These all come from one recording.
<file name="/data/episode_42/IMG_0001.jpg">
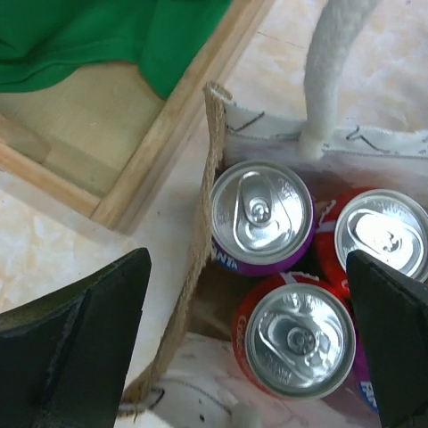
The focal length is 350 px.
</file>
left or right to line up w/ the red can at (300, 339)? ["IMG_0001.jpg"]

Right

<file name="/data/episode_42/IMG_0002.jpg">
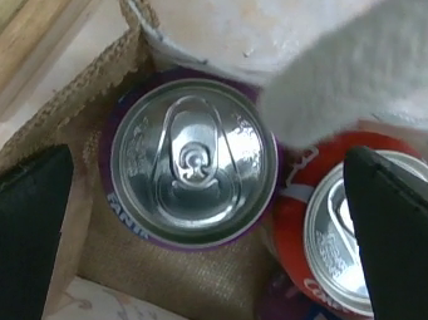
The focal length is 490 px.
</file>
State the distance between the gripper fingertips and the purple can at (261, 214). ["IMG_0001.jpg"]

Approx. 3.4 centimetres

